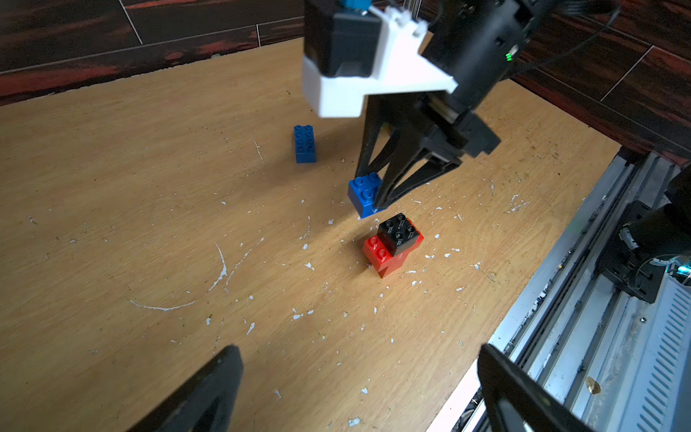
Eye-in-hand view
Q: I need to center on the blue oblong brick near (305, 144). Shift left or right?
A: Left.
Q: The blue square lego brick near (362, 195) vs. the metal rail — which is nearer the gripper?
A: The blue square lego brick.
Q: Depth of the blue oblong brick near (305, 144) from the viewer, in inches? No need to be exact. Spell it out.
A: Fifteen inches.
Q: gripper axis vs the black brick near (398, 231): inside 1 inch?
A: No.
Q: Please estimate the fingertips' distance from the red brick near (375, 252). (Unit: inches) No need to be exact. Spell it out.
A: Seven inches.
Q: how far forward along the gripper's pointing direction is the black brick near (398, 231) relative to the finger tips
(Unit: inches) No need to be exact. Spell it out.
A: Six inches.
